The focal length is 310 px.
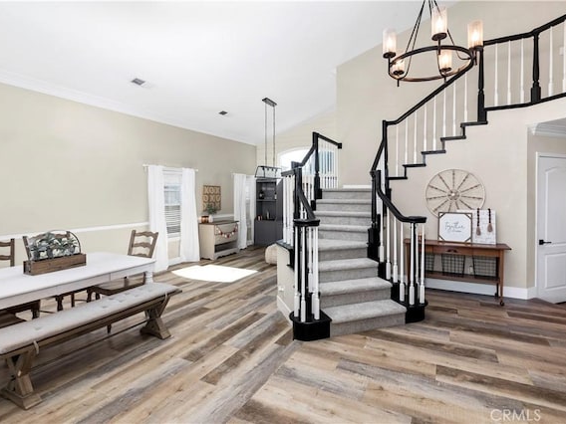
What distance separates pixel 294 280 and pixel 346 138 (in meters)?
3.98

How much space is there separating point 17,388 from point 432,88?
20.8 ft

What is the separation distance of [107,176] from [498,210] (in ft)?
20.3

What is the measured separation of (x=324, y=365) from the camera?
2.58 m

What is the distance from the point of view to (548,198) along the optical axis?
4.21m

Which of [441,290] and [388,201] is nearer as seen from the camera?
[388,201]

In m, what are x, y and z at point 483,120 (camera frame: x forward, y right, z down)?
(4.17, 2.81, -1.27)

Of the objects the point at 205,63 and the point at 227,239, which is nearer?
the point at 205,63

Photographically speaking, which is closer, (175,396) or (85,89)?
(175,396)

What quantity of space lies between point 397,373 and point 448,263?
8.88ft

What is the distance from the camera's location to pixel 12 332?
226 centimetres

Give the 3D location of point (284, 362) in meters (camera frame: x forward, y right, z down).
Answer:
(2.66, 0.02, 1.31)

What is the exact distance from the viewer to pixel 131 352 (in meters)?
2.94

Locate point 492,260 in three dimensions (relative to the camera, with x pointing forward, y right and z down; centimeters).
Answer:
(424, 298, 69)

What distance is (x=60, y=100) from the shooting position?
472cm

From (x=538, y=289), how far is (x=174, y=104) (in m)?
6.67

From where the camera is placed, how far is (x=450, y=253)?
4.09m

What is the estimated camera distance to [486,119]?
4166mm

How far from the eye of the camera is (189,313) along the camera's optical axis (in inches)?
153

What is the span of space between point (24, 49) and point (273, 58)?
323cm

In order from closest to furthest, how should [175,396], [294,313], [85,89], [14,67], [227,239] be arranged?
[175,396] → [294,313] → [14,67] → [85,89] → [227,239]

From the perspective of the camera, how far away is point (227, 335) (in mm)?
3219

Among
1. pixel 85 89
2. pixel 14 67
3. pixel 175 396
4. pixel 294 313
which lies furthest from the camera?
pixel 85 89
